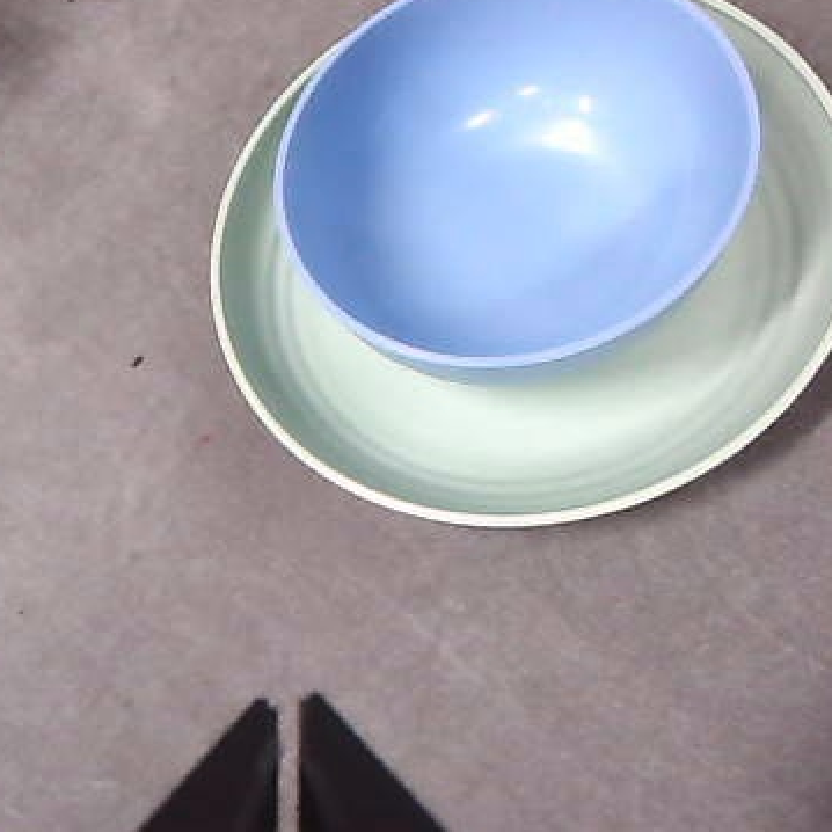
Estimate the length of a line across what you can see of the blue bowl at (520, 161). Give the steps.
Real span: about 13.3 cm
Edge pixels: (304, 270), (735, 54)
Span in the image = sqrt((735 - 304)^2 + (270 - 54)^2) = 482 px
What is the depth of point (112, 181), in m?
0.41
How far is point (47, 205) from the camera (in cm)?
41.7
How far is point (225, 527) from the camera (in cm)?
35.1
